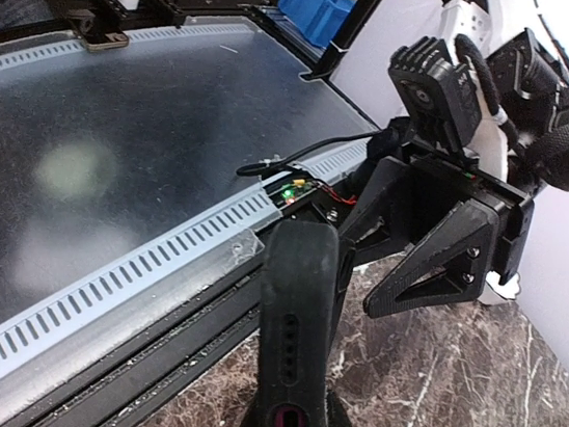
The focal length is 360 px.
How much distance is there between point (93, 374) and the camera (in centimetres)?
23.1

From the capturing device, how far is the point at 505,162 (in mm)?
171

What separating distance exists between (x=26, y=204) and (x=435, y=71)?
1.140 ft

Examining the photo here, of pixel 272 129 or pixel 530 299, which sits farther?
pixel 530 299

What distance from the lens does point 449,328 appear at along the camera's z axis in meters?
0.43

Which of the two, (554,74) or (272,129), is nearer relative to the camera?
(554,74)

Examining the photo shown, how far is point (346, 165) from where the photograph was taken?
0.54 metres

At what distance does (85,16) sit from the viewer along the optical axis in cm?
48.1

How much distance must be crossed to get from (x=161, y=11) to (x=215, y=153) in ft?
1.21

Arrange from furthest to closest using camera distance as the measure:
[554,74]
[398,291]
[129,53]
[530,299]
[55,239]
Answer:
[530,299] → [129,53] → [55,239] → [554,74] → [398,291]

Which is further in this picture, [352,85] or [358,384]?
[352,85]

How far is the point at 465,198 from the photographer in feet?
0.57

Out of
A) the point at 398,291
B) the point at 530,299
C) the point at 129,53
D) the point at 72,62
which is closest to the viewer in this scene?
the point at 398,291

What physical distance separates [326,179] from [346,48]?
0.31 m

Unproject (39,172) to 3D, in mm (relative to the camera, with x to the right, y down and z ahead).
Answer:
(-251, -43, 305)

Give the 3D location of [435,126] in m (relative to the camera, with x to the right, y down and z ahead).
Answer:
(0.076, -0.044, 0.165)

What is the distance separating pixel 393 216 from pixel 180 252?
0.21 m

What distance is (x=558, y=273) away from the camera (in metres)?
0.53

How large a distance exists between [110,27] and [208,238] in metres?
0.41

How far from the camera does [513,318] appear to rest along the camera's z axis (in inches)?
20.56

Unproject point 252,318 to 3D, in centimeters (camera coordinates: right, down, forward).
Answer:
(-3.1, 10.0, 33.1)

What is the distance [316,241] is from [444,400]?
1.363ft

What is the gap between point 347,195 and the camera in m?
0.48
